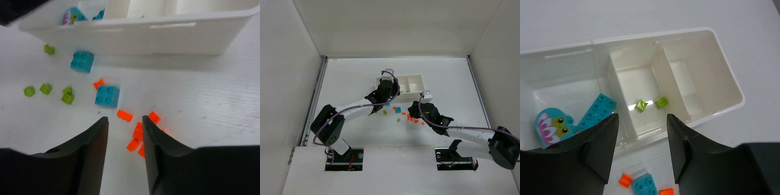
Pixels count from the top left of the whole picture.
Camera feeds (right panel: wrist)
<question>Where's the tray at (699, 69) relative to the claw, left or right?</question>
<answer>right</answer>
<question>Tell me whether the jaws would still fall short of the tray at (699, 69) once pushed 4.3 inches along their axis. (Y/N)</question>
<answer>Y</answer>
